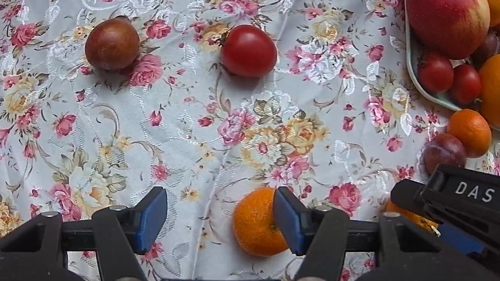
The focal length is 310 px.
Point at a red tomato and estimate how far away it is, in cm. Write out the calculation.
Pixel: (247, 50)
Edge pixels: (221, 46), (276, 57)
Apparent size = √((276 - 221)² + (57 - 46)²) = 56 px
True size ≈ 3.5 cm
Depth = focal length · true size / apparent size = 310 · 3.5 / 56 = 19.4 cm
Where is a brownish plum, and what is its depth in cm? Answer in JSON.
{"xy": [111, 42], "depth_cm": 17.2}
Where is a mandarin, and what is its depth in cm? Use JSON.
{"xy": [254, 225], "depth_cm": 16.2}
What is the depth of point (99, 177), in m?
0.183
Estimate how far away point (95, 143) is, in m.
0.187
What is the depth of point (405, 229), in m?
0.081
